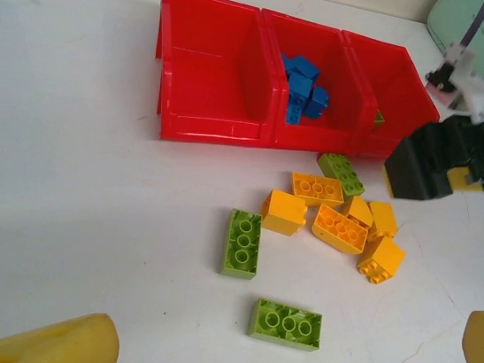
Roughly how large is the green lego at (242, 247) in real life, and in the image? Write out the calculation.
True size ≈ 6.6 cm
Edge pixels: (237, 277), (248, 213)
Apparent size = √((248 - 237)² + (277 - 213)²) = 65 px
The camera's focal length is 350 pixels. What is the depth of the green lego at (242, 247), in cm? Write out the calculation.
Depth = focal length × true size / apparent size = 350 × 6.6 / 65 = 35.5 cm
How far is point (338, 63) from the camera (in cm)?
47.6
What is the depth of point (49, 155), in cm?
32.4
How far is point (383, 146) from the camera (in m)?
0.462
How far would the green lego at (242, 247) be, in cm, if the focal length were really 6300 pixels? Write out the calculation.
Depth = focal length × true size / apparent size = 6300 × 6.6 / 65 = 639.7 cm
